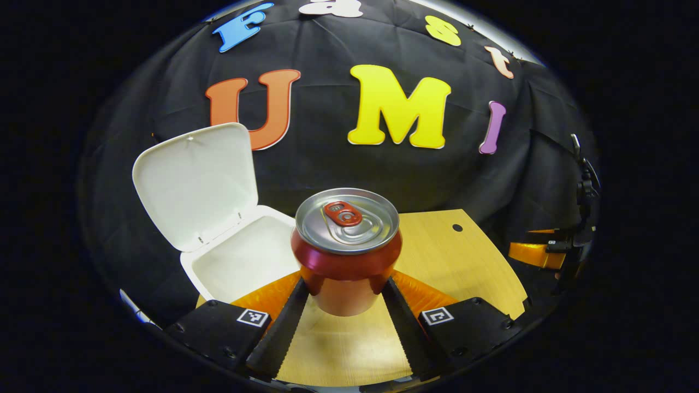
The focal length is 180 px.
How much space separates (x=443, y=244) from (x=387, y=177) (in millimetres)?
356

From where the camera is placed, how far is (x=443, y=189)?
0.654 meters

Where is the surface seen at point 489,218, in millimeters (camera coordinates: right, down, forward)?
(823, 115, 763)

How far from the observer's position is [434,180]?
0.612 metres

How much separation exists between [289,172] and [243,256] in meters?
0.320

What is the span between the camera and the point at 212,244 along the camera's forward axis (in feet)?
0.715

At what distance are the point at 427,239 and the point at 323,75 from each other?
706 millimetres

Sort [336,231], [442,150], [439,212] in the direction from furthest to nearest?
[439,212]
[442,150]
[336,231]

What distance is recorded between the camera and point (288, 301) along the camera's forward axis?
89 mm

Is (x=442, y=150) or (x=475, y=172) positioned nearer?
(x=442, y=150)

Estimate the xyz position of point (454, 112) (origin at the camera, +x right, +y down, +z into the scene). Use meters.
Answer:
(0.366, -0.346, 0.446)

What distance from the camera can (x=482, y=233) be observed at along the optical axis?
623 mm

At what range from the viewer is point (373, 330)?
31.5cm

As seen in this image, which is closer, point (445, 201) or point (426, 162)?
point (426, 162)

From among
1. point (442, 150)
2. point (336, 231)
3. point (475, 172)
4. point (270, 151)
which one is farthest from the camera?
point (475, 172)

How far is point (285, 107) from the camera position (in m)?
0.394

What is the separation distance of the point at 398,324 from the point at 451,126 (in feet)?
2.098

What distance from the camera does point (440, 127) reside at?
0.475 metres

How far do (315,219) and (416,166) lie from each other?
552 mm

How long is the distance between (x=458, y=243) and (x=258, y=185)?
77.3 cm

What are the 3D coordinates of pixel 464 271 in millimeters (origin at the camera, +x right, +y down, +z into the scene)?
(395, 268, 450)

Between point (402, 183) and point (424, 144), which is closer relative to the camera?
point (424, 144)

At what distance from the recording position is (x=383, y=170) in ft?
1.816
